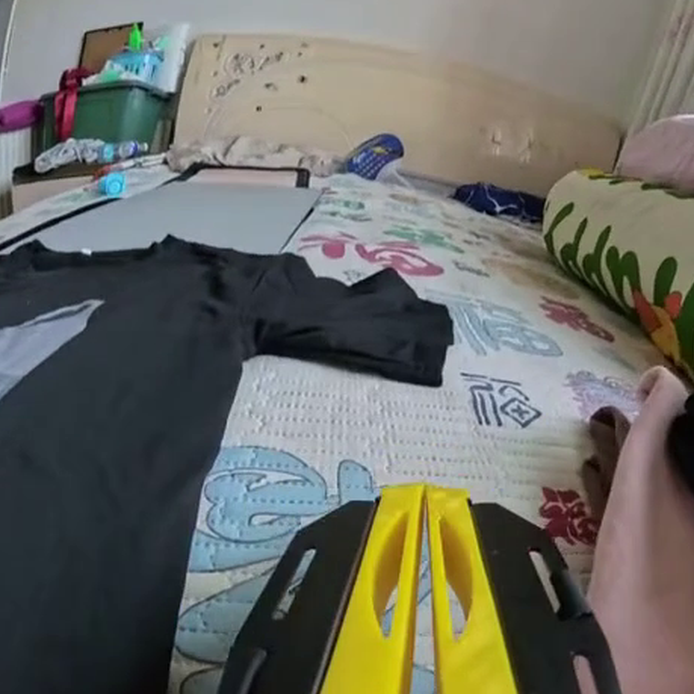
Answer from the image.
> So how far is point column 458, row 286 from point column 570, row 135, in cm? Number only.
257.0
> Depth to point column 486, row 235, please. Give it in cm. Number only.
148.4
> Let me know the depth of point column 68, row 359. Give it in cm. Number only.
35.7
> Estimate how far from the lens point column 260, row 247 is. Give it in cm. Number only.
76.3
